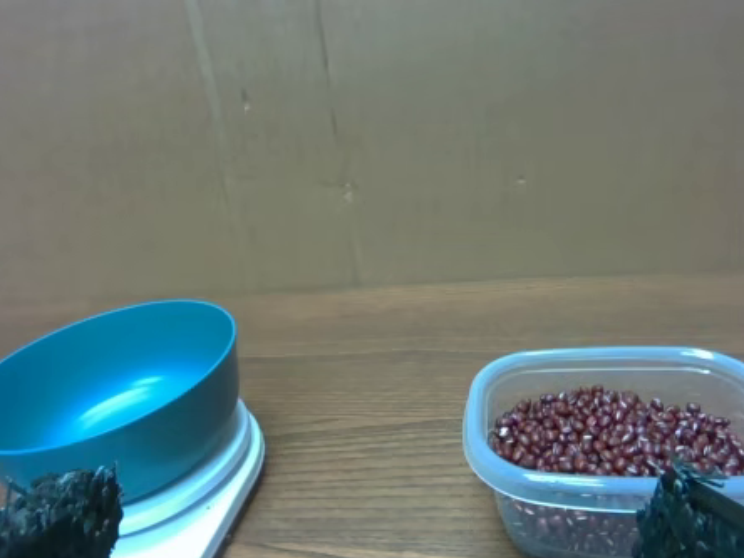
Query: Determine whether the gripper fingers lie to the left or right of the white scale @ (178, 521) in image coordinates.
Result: right
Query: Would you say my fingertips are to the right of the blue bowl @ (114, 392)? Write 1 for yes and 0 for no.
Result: 1
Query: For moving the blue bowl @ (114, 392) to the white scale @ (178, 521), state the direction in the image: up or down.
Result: down
